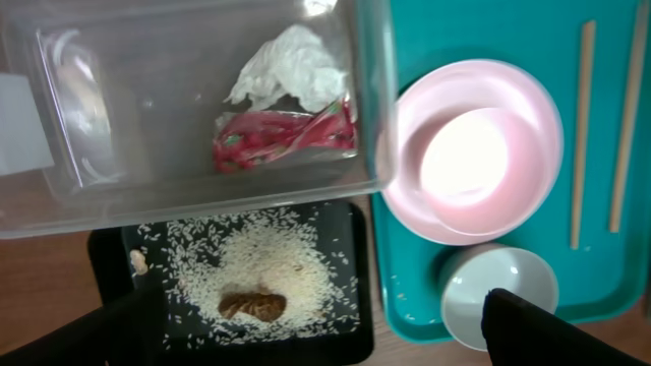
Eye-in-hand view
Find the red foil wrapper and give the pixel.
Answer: [285, 137]
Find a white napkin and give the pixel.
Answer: [290, 70]
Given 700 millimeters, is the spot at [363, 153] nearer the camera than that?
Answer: yep
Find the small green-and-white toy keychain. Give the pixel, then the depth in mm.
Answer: I can't spot any small green-and-white toy keychain.
